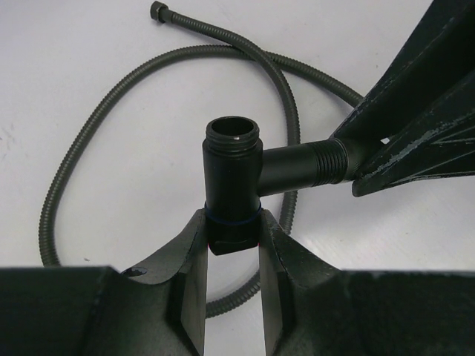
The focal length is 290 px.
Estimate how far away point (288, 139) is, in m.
0.30
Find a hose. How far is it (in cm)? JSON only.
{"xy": [230, 302], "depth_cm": 26.4}
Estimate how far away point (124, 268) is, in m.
0.29
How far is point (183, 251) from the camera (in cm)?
9.1
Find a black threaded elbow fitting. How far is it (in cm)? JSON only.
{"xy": [231, 144], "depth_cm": 10.6}
